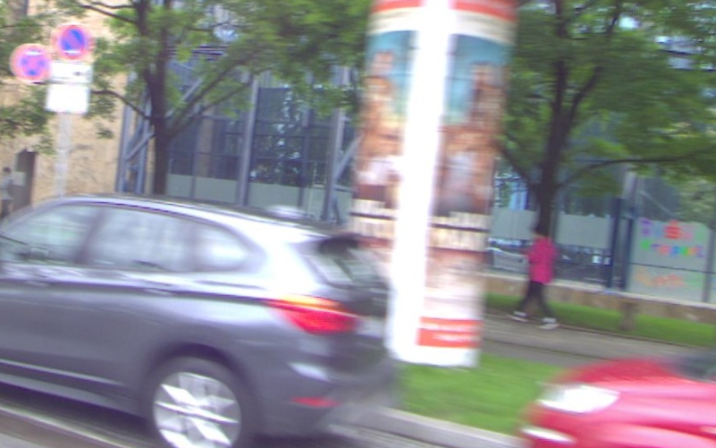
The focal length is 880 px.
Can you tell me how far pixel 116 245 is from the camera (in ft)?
19.9

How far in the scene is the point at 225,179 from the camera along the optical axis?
2935 centimetres

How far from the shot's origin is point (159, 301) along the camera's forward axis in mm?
5459

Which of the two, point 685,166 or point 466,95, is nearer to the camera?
point 466,95

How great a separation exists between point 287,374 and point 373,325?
33.2 inches

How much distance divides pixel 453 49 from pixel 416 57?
0.34 meters

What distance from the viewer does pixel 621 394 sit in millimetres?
4809

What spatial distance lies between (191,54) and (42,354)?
1930 cm

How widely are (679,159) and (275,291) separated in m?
12.2

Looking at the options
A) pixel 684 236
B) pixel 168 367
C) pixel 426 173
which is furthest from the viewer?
pixel 684 236

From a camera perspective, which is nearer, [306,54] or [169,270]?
[169,270]

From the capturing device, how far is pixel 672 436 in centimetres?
460

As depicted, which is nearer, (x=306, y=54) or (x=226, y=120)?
(x=306, y=54)

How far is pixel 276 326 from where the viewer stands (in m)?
5.24

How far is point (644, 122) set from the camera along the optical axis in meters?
16.5

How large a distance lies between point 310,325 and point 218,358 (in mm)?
652

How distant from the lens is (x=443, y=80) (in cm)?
877

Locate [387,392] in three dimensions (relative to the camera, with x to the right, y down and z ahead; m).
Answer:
(0.17, 1.04, 5.78)

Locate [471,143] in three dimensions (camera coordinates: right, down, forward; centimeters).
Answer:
(106, -75, 891)

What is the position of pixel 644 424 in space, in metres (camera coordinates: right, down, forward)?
(1.38, 0.95, 4.67)

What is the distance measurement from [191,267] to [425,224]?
149 inches

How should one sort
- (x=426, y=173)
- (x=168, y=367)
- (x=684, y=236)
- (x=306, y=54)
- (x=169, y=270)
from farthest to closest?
1. (x=684, y=236)
2. (x=306, y=54)
3. (x=426, y=173)
4. (x=169, y=270)
5. (x=168, y=367)

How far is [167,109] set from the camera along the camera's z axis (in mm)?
23653
